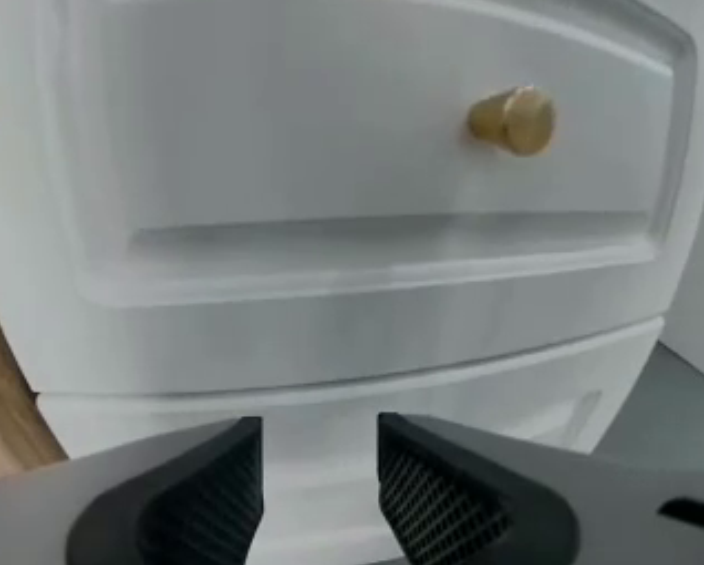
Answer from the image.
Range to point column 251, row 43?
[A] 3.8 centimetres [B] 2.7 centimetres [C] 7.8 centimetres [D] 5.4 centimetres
[C]
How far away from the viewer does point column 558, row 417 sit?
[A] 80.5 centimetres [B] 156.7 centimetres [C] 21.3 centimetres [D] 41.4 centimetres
[C]
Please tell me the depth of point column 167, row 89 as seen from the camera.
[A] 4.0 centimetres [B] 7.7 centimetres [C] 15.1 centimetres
[B]
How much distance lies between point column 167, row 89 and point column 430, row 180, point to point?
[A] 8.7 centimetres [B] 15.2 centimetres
[A]
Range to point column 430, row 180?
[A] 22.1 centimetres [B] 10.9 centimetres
[B]
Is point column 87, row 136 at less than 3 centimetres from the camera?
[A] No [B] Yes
[A]
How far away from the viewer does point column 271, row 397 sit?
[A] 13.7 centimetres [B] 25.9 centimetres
[A]
